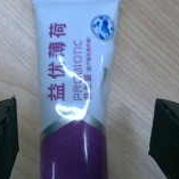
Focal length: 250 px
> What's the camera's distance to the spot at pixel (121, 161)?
Roughly 13.0 centimeters from the viewpoint.
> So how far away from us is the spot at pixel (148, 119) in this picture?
I'd say 13.5 centimeters.
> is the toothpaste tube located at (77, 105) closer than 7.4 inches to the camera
yes
